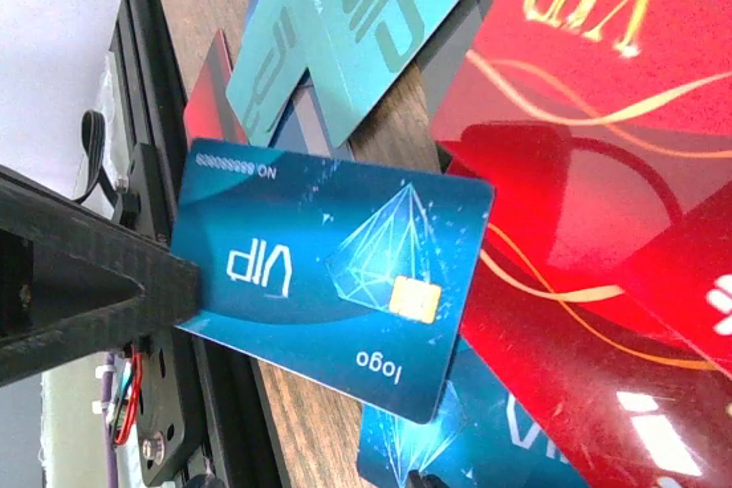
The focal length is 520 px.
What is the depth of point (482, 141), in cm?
10.6
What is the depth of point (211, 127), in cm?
23.9
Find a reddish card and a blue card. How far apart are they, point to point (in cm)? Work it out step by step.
Reddish card: at (588, 106), depth ≈ 8.7 cm
Blue card: at (337, 264), depth ≈ 12.4 cm
Difference in the image plane ≈ 4.7 cm
Depth difference = 12.4 - 8.7 = 3.7 cm
Total distance = √(difference in the image plane² + depth difference²) = √(4.7² + 3.7²) = 6.0 cm
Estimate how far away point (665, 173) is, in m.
0.076
